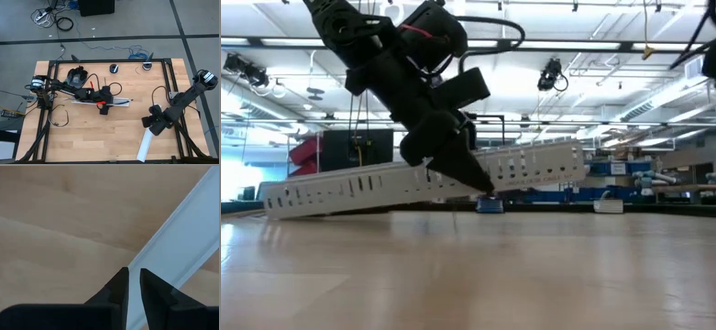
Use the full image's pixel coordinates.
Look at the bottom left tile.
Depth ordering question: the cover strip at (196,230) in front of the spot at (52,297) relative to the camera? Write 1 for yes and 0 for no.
1
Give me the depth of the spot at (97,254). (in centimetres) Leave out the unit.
16.1
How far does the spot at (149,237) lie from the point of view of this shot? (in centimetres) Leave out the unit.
14.5
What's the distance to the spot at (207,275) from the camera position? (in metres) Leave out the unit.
0.138
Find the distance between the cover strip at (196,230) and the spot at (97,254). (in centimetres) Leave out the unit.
10.2
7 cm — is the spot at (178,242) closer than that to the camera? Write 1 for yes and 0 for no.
0
